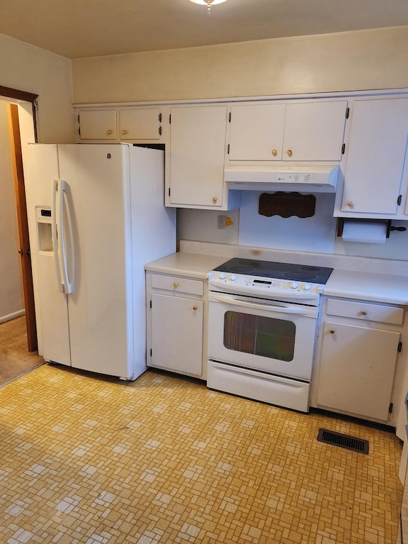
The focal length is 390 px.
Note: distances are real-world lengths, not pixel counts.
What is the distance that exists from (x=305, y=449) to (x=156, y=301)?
4.68ft

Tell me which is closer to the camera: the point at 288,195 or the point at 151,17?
the point at 151,17

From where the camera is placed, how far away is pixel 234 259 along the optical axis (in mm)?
3133

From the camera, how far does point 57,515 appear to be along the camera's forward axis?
1.80m

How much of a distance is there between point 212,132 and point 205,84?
13.9 inches

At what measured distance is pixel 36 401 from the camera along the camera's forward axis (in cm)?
268

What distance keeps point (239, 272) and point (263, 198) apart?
0.69 m

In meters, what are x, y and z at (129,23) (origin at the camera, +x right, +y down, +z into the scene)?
(-0.46, -1.54, 2.37)

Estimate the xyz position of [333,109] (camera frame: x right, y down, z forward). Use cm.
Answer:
(84, -105, 251)

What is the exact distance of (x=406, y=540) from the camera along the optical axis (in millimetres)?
1439

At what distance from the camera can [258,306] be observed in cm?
258

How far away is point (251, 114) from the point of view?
8.86 ft

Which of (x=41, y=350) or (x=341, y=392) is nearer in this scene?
(x=341, y=392)

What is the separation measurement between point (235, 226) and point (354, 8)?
1.63m

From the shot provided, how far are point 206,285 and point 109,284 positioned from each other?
70cm

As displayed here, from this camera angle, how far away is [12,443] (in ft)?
7.40

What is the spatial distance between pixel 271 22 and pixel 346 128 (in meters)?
0.79

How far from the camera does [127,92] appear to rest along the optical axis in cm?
306

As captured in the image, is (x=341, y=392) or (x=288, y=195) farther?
(x=288, y=195)

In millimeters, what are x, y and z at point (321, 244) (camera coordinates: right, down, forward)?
(894, -210, 2940)

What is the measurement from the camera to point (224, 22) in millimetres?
2319
